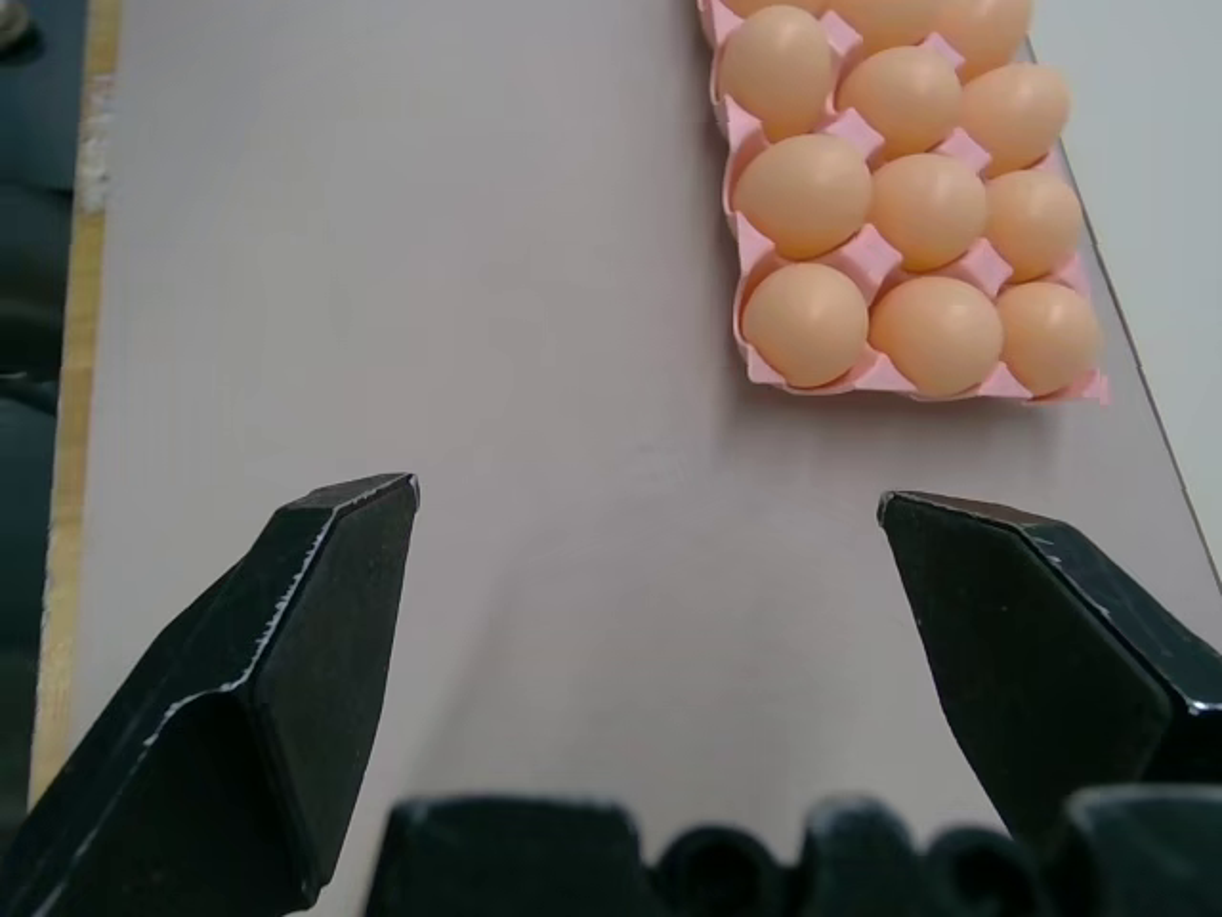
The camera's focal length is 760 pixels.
What's the distance from my viewpoint to the near-corner egg near 936,325, in millimeters?
Answer: 234 mm
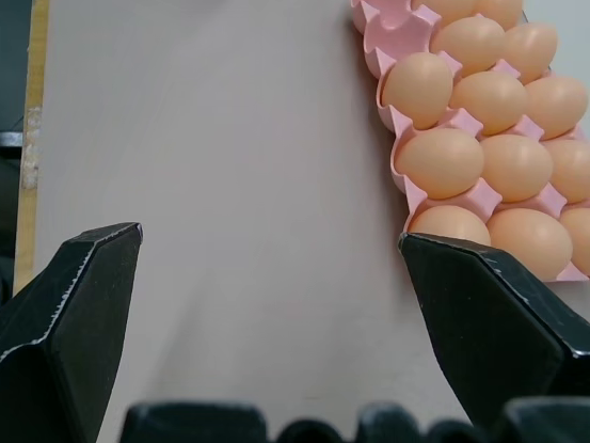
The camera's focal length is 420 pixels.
What's the distance from my viewpoint to the near-corner egg near 442,160, in millimeters?
Answer: 222 mm
